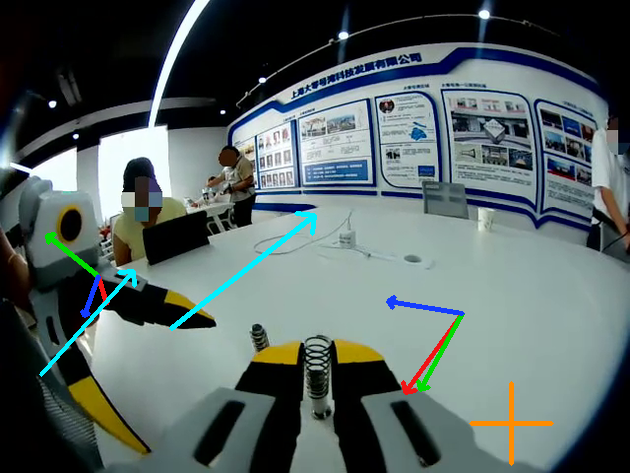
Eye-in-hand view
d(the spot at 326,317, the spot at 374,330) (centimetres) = 6.7
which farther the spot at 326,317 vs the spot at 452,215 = spot at 452,215
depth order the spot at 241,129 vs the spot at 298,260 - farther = spot at 241,129
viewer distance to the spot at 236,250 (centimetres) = 54.9
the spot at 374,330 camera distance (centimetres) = 22.8
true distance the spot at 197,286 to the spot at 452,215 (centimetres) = 180.6
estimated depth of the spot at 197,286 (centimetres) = 35.5
